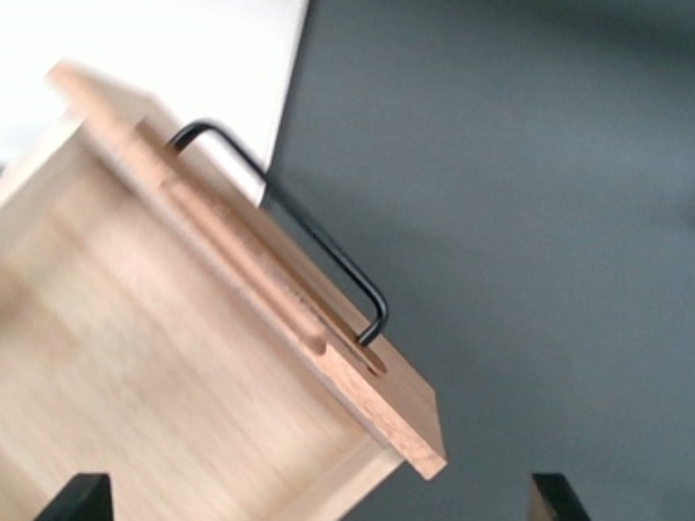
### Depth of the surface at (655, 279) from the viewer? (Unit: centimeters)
Roughly 66.4 cm from the viewpoint.

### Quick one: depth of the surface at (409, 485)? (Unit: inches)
Roughly 28.1 in.

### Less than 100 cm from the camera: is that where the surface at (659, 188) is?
Yes

